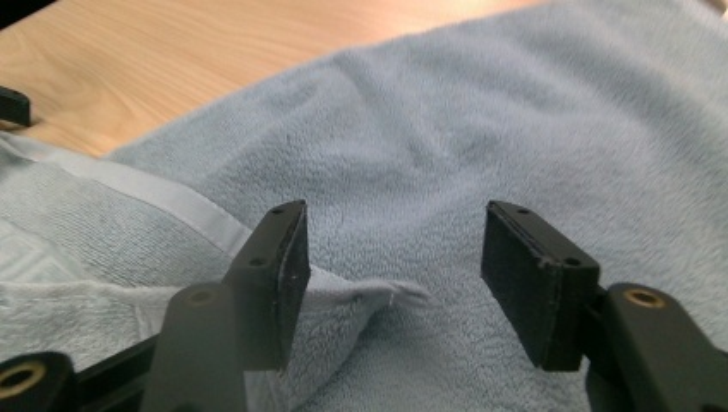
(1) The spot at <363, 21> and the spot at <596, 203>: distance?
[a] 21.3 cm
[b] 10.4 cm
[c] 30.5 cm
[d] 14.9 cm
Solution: [a]
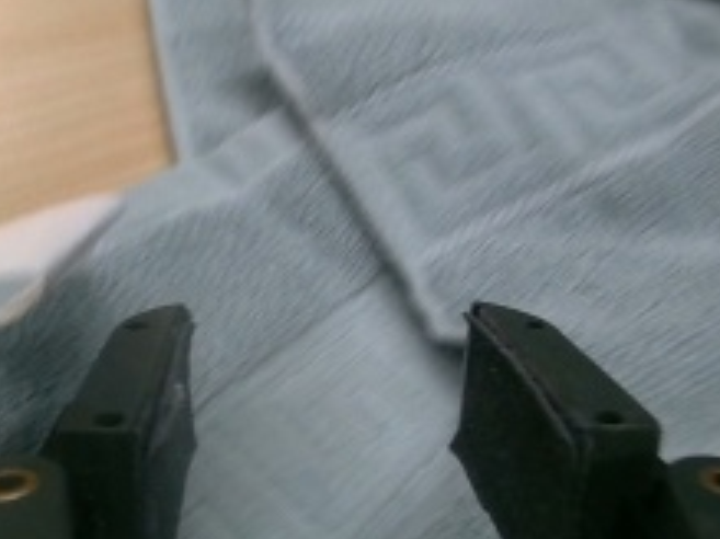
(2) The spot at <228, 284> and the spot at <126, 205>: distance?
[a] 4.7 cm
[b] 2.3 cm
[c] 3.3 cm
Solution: [c]
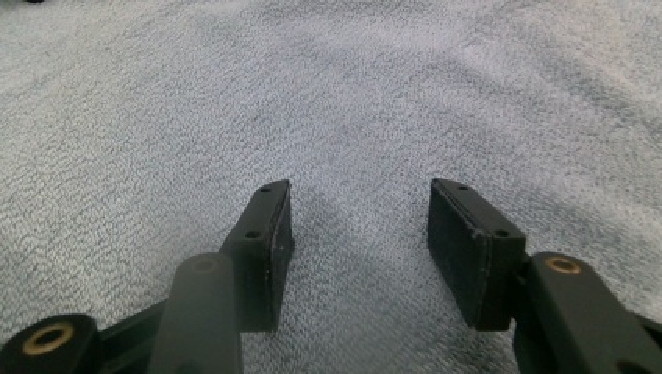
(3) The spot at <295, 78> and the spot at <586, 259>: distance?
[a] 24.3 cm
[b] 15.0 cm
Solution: [b]
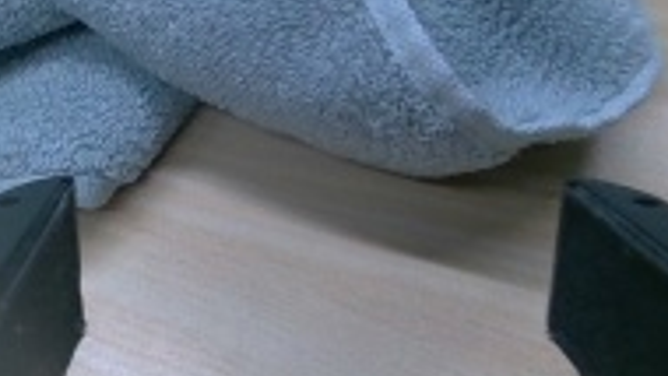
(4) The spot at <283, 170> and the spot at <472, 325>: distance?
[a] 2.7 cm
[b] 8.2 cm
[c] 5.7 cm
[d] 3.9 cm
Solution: [c]
